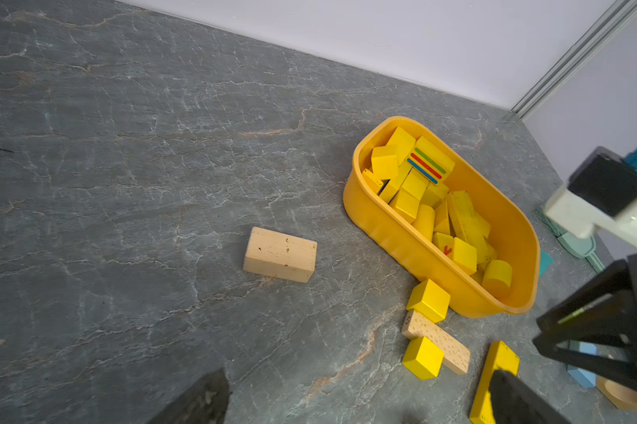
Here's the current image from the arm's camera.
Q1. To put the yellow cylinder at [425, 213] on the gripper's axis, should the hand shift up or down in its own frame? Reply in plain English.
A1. In the gripper's frame, pointing straight at the yellow cylinder at [425, 213] requires the gripper to move down.

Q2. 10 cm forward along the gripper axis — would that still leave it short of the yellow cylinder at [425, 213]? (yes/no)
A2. yes

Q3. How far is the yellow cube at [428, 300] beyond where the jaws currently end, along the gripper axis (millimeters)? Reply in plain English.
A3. In the pointing direction, the distance still to close between the jaws and the yellow cube at [428, 300] is 155 mm.

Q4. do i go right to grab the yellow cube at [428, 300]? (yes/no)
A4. yes

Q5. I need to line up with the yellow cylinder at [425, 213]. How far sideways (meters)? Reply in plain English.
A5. The horizontal offset in the image from the tool tip to the yellow cylinder at [425, 213] is 0.095 m to the right.

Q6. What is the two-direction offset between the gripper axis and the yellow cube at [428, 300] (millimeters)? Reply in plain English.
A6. Aligning the claw with the yellow cube at [428, 300] in the end effector's frame takes 79 mm to the right and 90 mm down.

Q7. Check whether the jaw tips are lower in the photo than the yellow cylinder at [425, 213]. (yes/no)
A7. Yes.

